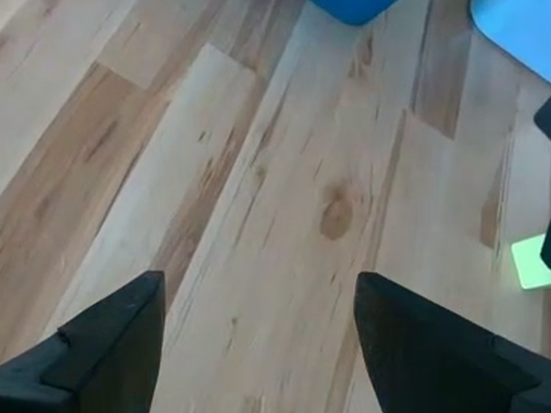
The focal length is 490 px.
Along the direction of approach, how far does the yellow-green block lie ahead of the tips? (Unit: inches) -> 6.7
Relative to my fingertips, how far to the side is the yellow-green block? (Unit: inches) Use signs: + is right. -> 7.2
